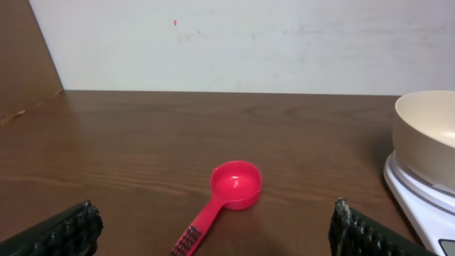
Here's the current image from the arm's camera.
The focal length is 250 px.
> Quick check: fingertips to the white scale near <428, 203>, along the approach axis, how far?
The along-axis distance from the fingertips to the white scale near <428, 203> works out to 13.5 cm.
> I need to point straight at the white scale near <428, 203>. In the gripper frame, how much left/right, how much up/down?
In the end effector's frame, pointing the fingers straight at the white scale near <428, 203> calls for a shift of 23.2 cm to the right and 11.5 cm down.
